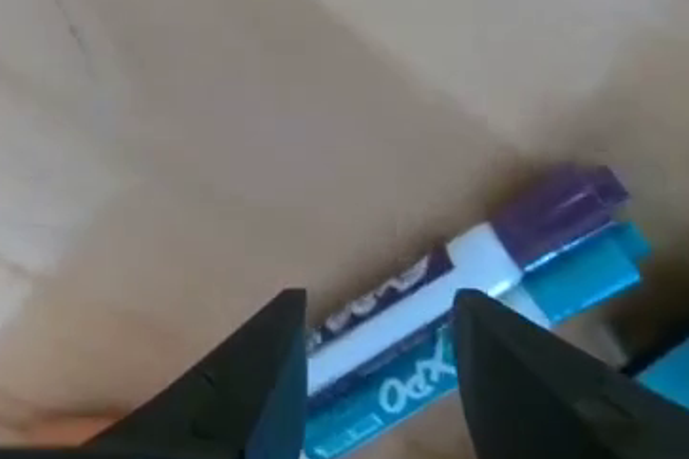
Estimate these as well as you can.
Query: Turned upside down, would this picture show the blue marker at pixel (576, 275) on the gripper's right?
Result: no
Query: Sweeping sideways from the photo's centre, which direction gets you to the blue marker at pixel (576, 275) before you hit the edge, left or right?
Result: right
